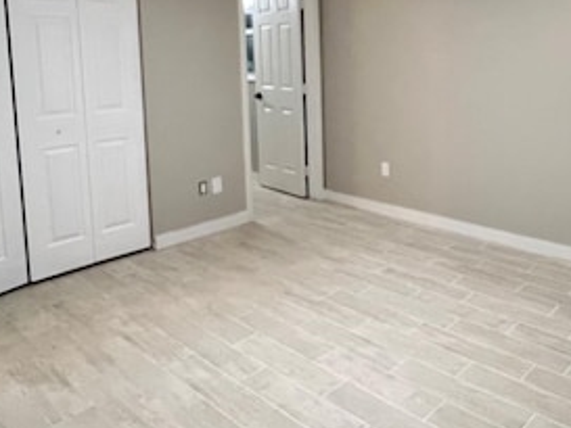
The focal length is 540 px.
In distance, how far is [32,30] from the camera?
3.35 meters

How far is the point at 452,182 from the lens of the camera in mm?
4016

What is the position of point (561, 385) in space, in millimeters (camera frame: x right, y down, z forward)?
(1185, 705, 2294)

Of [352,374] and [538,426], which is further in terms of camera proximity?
[352,374]

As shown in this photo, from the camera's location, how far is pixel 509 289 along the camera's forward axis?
124 inches

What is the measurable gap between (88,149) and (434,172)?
2478 mm

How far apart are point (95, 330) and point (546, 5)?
128 inches

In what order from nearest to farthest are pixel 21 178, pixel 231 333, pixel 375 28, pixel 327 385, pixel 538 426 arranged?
pixel 538 426 → pixel 327 385 → pixel 231 333 → pixel 21 178 → pixel 375 28

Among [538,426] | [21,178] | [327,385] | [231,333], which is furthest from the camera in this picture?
[21,178]

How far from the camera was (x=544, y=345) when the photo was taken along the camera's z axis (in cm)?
257

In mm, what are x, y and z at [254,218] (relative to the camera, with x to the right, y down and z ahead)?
(-219, -19, 4711)

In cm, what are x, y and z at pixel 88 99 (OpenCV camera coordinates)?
(-125, -80, 368)

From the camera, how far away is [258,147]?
19.0 feet

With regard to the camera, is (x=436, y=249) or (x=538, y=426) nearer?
(x=538, y=426)

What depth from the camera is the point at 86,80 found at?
3630 mm

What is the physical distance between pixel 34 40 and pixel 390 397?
9.32 feet

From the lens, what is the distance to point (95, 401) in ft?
8.33

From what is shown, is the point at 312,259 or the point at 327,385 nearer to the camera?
the point at 327,385

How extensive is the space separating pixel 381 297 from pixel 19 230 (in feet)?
7.29

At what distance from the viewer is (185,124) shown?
13.6ft

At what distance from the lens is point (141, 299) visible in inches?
134

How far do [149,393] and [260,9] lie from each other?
149 inches

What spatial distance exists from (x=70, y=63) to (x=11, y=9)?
0.44m
